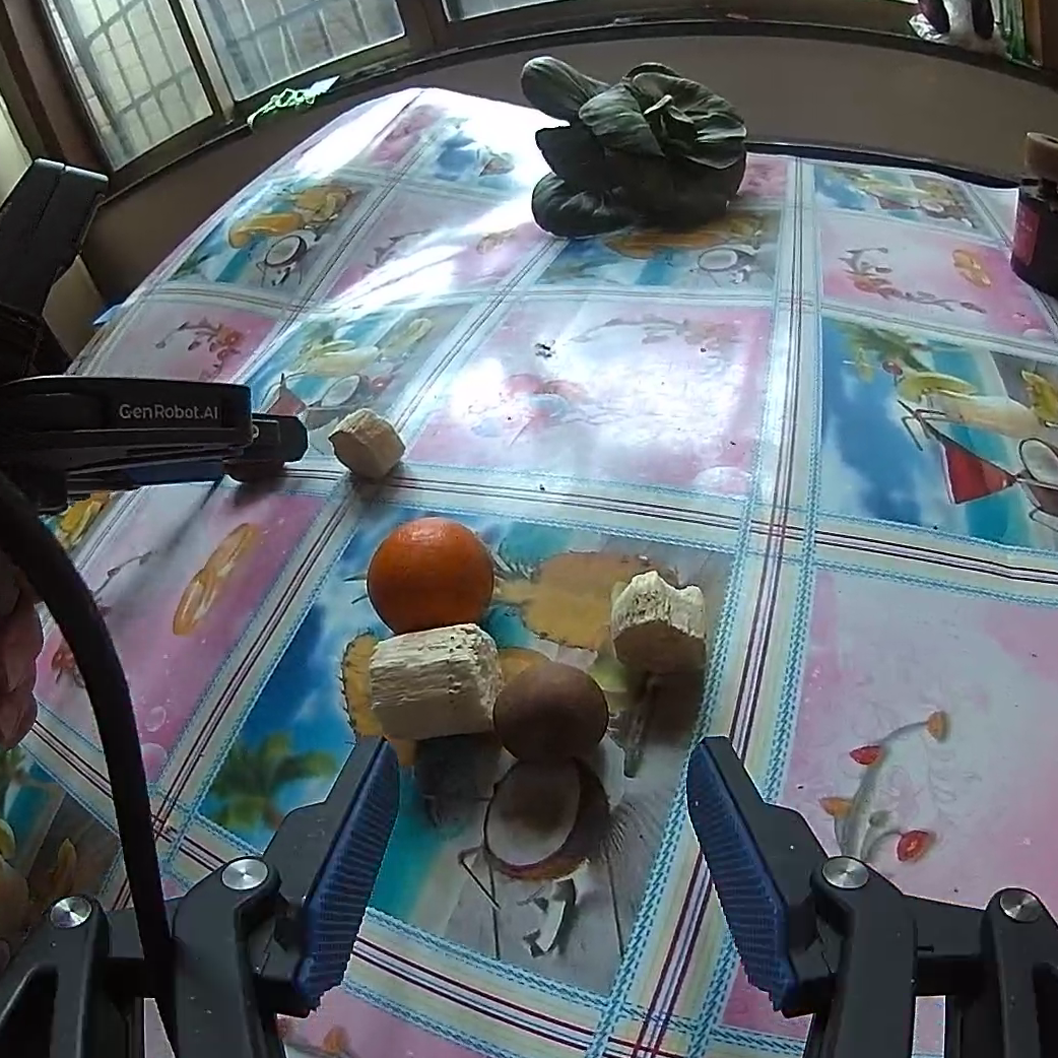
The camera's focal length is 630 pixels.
**Question:** I need to know which of the dark leafy vegetable and the brown round fruit is farther from the camera.
**Answer:** The dark leafy vegetable.

**Question:** Edge to edge, how wide is the brown round fruit? Report lengths in centimetres.
**Answer:** About 2.6 cm.

